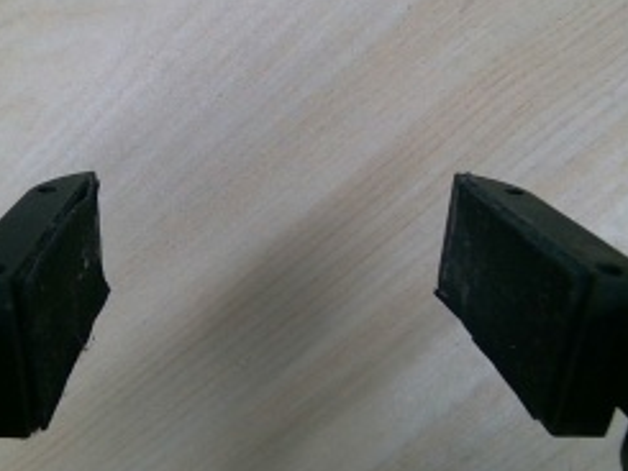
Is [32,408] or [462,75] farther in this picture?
[462,75]

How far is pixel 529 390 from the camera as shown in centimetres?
8.7

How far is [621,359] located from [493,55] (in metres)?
0.090

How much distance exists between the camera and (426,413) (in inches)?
5.57

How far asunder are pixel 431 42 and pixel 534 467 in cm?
10.6

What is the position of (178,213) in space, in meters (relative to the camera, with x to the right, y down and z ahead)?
(-0.036, -0.006, 0.142)

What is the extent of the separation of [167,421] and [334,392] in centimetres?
4.3

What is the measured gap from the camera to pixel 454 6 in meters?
0.145

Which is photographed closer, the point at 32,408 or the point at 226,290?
the point at 32,408

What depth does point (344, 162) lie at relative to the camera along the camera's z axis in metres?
0.143

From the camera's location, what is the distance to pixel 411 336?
0.466 ft

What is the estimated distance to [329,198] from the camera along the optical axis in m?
0.143

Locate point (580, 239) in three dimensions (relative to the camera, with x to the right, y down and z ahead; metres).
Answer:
(0.037, 0.000, 0.083)

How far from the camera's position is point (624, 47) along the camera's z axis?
145 millimetres

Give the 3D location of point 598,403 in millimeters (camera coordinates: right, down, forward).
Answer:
(38, 23, 82)

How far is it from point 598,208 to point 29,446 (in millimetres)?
155

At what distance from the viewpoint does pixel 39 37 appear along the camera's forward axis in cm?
14.3

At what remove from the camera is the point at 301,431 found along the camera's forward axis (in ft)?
0.461

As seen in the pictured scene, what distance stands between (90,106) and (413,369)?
10.8 centimetres

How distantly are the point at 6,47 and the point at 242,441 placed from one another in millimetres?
124
